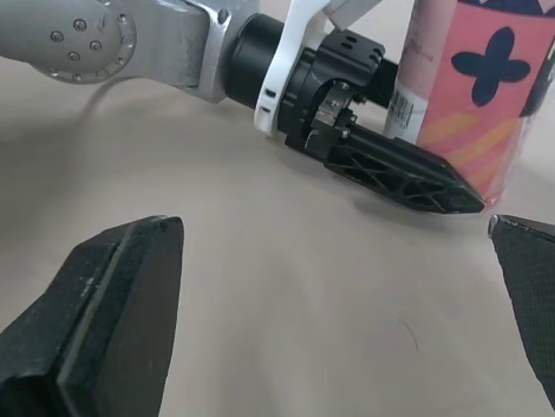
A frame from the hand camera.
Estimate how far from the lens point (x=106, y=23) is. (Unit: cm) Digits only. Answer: 21.1
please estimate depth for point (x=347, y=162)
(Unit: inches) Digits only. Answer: 8.9
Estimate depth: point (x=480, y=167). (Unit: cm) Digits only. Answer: 21.1
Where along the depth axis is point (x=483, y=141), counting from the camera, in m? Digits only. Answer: 0.201
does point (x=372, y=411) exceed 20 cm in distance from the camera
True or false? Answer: false
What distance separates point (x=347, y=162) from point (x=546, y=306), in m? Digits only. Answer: 0.151
